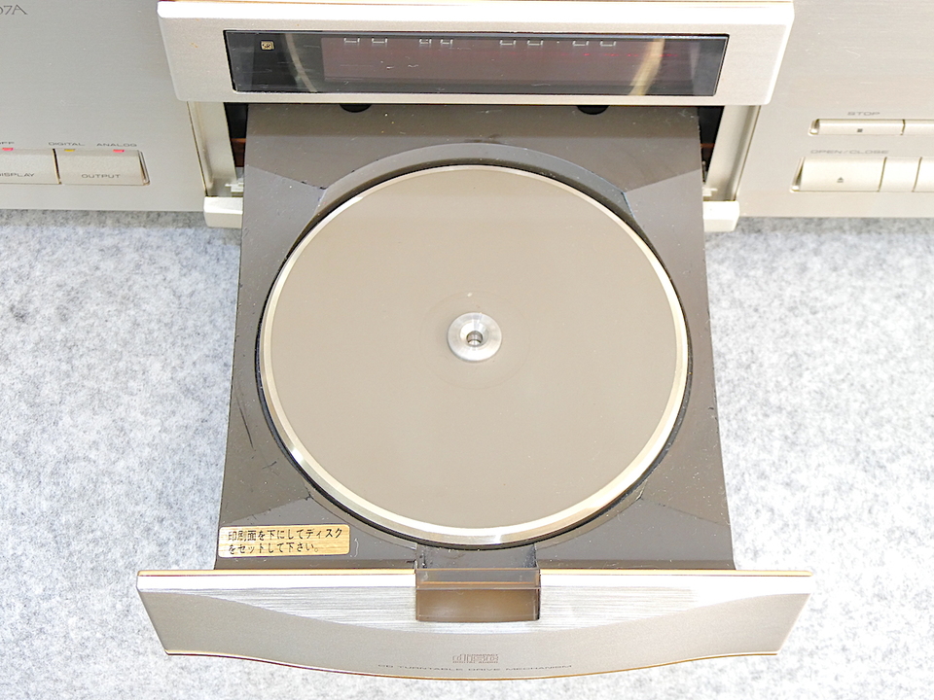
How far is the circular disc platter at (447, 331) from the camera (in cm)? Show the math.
Opposite edges: (259, 355), (687, 355)
Physical span ≈ 11.9 cm
Span in pixels = 687 - 259 = 428 px
Focal length ≈ 1640 px
Distance from the camera = focal length * physical span / span in pixels = 1640 * 11.9 / 428 = 45.6 cm
